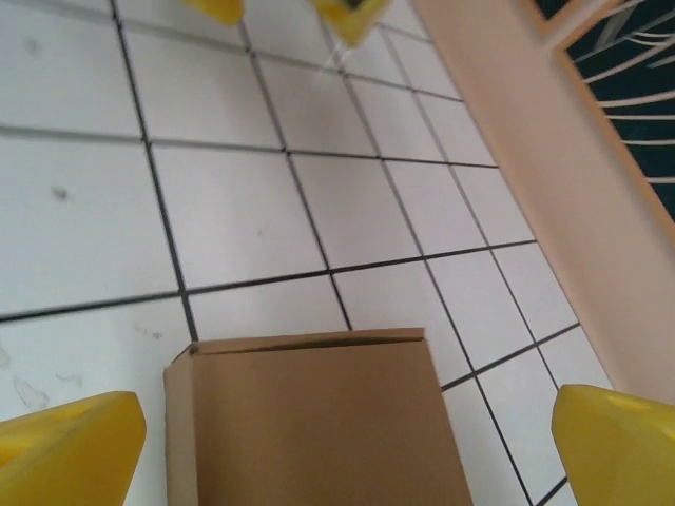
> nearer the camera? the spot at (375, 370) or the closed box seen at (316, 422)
The closed box seen at (316, 422) is nearer.
